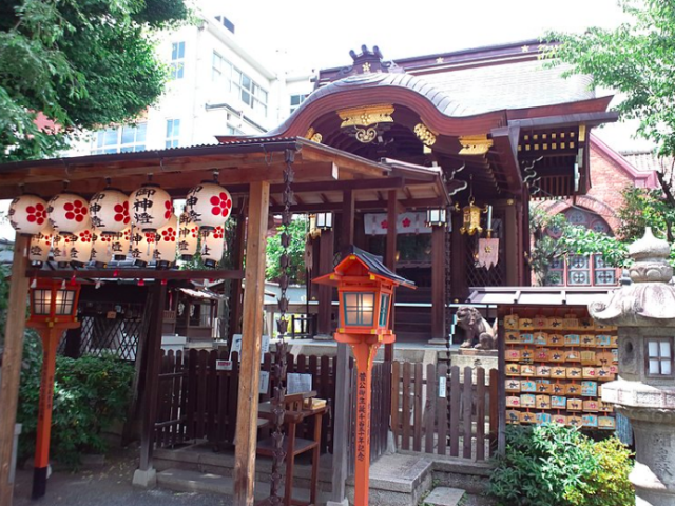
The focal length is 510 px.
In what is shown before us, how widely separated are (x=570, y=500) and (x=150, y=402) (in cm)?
561

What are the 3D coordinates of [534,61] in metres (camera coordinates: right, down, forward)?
(5.93, -5.77, 15.38)

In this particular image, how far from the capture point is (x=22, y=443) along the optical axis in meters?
7.97

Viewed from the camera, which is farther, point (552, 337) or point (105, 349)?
point (105, 349)

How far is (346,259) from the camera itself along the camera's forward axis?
5.41 metres

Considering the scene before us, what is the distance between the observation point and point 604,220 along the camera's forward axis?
25.6 meters

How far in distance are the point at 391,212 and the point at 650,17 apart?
8.23 metres

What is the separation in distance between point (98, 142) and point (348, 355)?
27934mm

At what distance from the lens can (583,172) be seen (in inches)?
557

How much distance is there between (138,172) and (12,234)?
1340 centimetres

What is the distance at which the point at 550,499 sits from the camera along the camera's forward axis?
618 centimetres

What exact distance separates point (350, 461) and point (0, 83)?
709 cm

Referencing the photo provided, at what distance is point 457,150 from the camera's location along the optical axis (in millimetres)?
10492

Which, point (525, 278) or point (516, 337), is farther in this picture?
point (525, 278)

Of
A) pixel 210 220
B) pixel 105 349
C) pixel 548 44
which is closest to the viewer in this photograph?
pixel 210 220

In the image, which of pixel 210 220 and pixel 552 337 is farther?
pixel 552 337

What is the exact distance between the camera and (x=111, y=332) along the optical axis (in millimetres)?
11320

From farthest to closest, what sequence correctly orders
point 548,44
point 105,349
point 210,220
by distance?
point 548,44, point 105,349, point 210,220

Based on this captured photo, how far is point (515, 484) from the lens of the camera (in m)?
6.43

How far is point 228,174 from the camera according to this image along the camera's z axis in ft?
17.9

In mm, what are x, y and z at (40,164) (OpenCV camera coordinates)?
(-3165, -939, 5441)

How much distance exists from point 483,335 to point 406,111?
505 centimetres

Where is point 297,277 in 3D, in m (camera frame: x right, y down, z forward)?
(-1.99, 1.25, 25.70)
